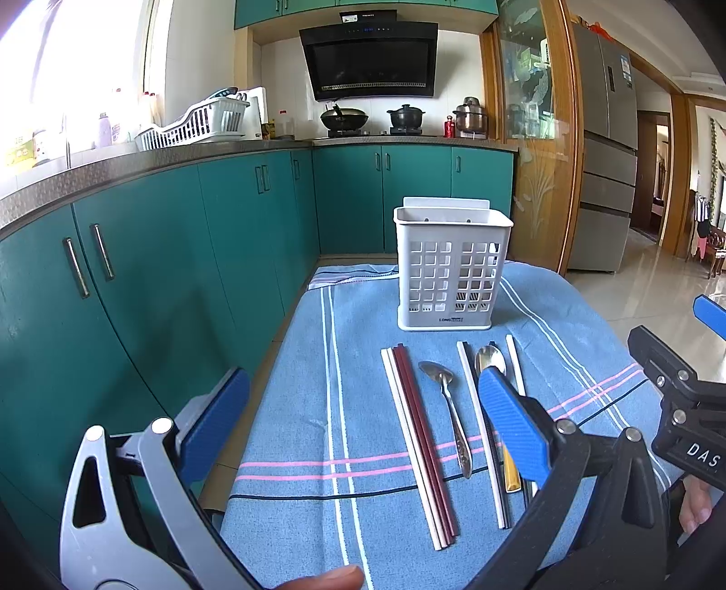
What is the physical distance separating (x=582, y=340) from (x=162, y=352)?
76.5cm

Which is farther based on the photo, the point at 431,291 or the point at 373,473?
the point at 431,291

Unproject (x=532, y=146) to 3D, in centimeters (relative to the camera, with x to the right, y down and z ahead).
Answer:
(96.4, -81.3, 123.3)

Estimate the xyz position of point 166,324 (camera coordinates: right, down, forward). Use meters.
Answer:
(-0.414, 0.074, 0.475)

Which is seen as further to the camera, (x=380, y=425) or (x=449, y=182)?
(x=449, y=182)

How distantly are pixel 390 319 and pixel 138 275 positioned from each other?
465 millimetres

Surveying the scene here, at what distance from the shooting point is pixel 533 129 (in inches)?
46.32

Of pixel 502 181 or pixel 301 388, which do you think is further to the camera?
pixel 502 181

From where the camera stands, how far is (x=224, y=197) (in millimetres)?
684

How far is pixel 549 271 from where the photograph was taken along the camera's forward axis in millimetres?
504

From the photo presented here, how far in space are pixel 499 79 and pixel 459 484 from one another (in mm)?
2233

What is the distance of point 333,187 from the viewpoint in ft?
5.269

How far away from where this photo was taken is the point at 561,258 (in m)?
1.095

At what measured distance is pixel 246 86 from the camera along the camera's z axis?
1.336 meters

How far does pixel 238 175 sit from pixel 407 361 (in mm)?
750

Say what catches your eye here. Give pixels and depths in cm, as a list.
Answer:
- white perforated utensil holder (452, 272): 33.8 cm
- blue striped cloth (363, 400): 28.5 cm
- dish rack (195, 123): 66.7 cm
- wok (343, 119): 151.0 cm
- gold-handled spoon (490, 359): 29.7 cm
- all-steel spoon (447, 409): 26.6 cm

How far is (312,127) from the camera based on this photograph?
1813 millimetres

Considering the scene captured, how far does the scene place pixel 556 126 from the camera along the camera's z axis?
94.5cm
